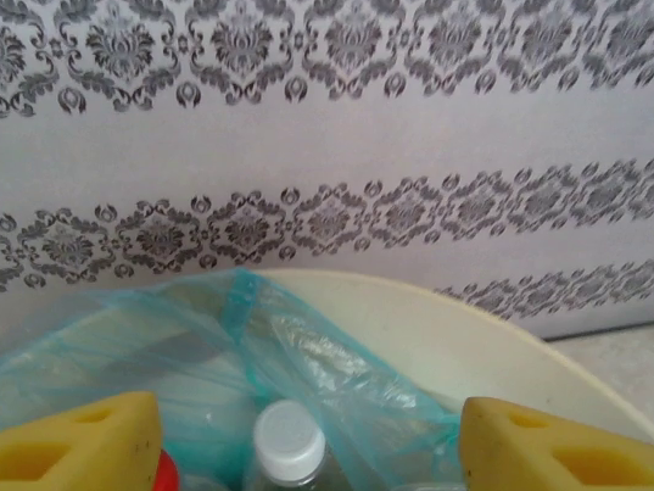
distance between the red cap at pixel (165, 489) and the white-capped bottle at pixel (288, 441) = 54 mm
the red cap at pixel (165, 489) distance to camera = 180 mm
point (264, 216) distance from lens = 332 mm
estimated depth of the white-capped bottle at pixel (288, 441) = 208 mm
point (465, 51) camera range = 279 mm
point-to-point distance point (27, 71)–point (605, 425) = 287 mm
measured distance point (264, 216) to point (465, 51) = 163 mm
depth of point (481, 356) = 184 mm
